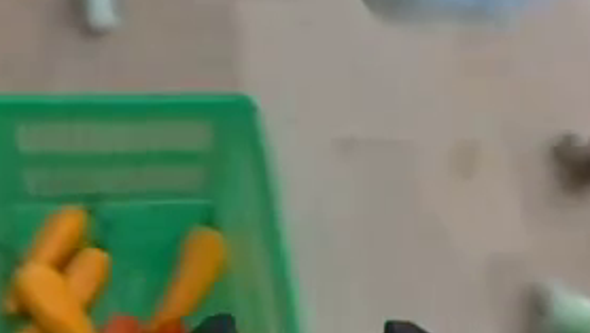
Question: Along the viewing direction, how far away is the surface at (296,217)?
(A) 320 mm (B) 176 mm
Answer: A

Question: checking depth order, the surface at (249,81) or the surface at (111,170) nearer the camera?
(A) the surface at (249,81) (B) the surface at (111,170)
Answer: B

Question: i need the depth for the surface at (100,285)
(A) 498 mm (B) 144 mm (C) 267 mm
Answer: C

Question: What's the range from the camera to the surface at (276,168)?
(A) 153 mm (B) 335 mm
Answer: B

Question: Which object, the surface at (461,255) or the surface at (569,66), has more distance to the camera?
(A) the surface at (461,255) (B) the surface at (569,66)
Answer: B

Question: Find the distance between the surface at (249,81) and the surface at (296,217).
(A) 442 mm (B) 254 mm (C) 84 mm (D) 146 mm
Answer: C

Question: Estimate the distance that separates the surface at (111,170) and the surface at (100,285).
(A) 49 mm (B) 179 mm (C) 76 mm (D) 116 mm
Answer: A

